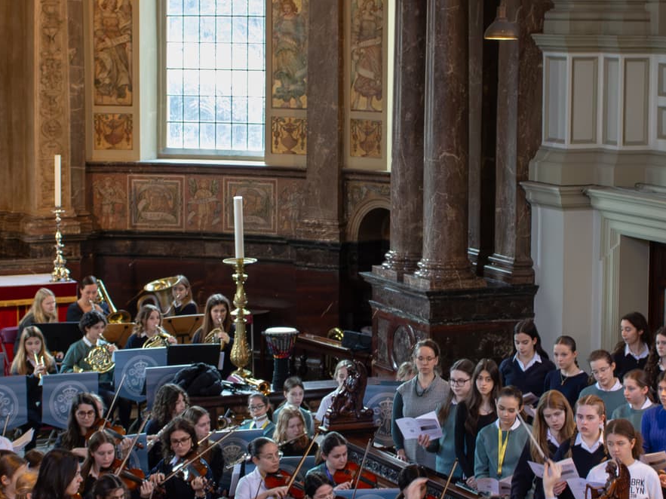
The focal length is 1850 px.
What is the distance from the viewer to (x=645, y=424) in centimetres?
1241

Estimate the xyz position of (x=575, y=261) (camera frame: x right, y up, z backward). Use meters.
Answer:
(2.22, -0.11, -17.03)

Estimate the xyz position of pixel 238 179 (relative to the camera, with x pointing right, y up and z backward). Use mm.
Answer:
(-1089, 805, -21411)

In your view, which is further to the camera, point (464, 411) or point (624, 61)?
point (624, 61)

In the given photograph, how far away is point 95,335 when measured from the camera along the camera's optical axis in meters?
14.8

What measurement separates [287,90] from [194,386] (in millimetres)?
7178

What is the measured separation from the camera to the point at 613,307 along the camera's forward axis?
1683 centimetres

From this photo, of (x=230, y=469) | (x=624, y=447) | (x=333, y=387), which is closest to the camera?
(x=624, y=447)

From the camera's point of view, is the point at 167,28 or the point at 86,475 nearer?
the point at 86,475

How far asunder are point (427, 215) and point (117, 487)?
791cm

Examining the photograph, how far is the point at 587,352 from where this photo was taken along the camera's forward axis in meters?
17.0

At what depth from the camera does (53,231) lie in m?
21.0

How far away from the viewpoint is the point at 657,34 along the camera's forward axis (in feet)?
54.5

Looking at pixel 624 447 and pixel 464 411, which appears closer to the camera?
pixel 624 447

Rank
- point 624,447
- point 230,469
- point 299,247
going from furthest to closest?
point 299,247
point 230,469
point 624,447

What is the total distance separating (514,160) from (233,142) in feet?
18.0

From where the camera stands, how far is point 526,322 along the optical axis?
14594 mm

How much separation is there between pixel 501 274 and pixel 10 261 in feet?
18.8

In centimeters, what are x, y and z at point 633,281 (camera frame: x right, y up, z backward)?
(271, -29, -1682)

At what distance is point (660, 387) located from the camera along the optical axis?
12286 mm

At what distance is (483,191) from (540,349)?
330 cm

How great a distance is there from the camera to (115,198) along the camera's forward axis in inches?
853

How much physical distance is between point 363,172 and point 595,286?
13.8ft
